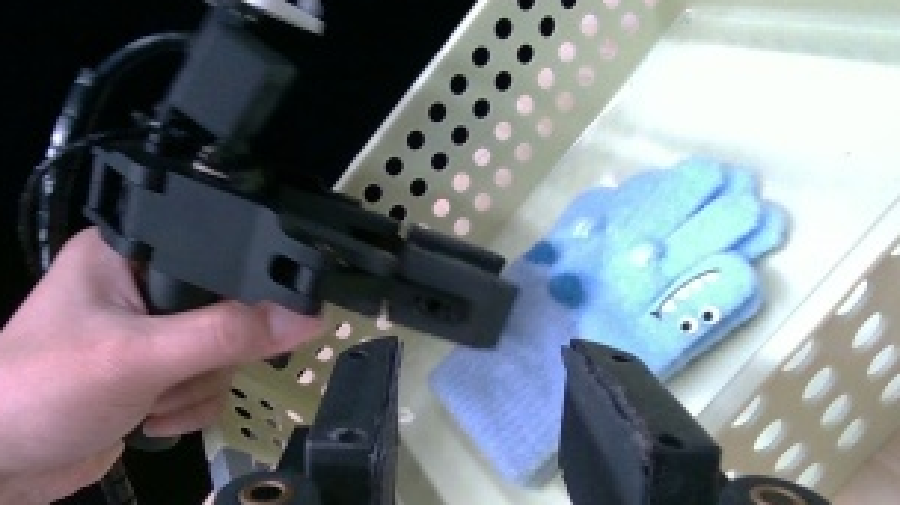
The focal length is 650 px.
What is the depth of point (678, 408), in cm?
8.1
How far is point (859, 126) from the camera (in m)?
0.216
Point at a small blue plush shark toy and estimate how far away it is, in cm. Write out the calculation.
Location: (634, 277)
Edge pixels: (457, 422), (755, 185)
Size in pixels = sqrt((755 - 457)^2 + (422 - 185)^2) = 381 px
Real size: about 13.6 cm
Distance = focal length * real size / size in pixels = 650 * 13.6 / 381 = 23.2 cm
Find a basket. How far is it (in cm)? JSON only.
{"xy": [862, 90], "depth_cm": 22.1}
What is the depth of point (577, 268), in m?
0.238
